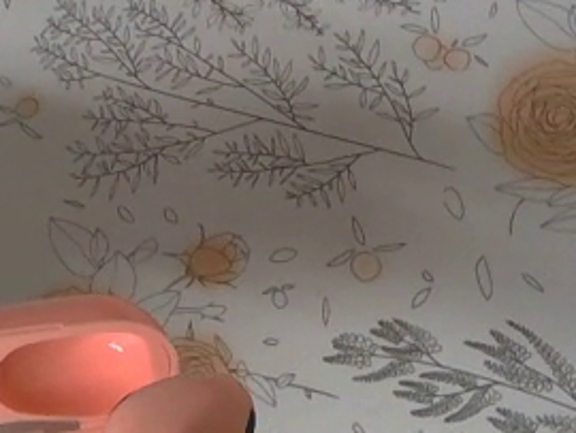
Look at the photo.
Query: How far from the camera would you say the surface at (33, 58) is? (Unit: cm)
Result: Roughly 29.8 cm.
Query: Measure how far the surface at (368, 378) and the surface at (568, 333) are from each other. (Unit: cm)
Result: It's about 5.9 cm.
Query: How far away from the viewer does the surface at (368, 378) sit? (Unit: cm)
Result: The camera is 25.6 cm from the surface at (368, 378).
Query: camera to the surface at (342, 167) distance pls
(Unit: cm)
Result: Looks like 27.5 cm.
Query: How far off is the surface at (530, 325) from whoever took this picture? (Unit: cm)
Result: About 25.7 cm from the camera.
